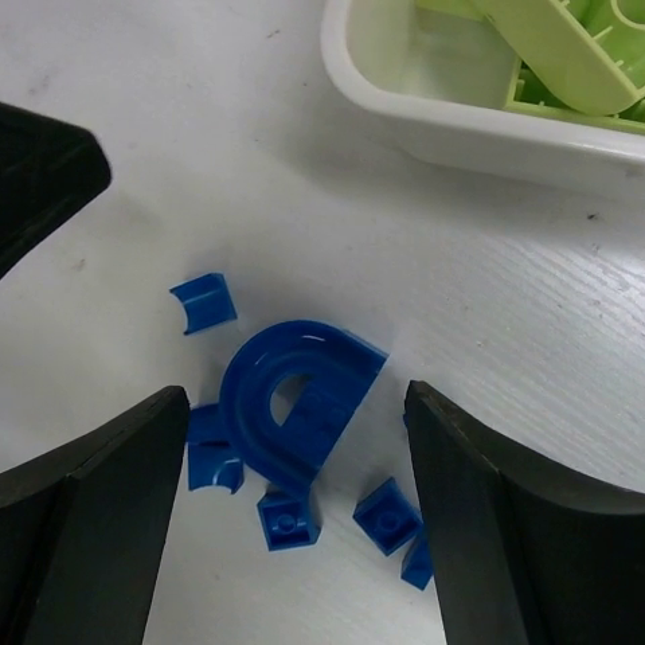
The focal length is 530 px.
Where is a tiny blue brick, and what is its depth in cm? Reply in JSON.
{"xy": [387, 518], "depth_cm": 15.9}
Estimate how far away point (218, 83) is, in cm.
16.9
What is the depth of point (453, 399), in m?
0.160
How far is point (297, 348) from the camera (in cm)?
15.7
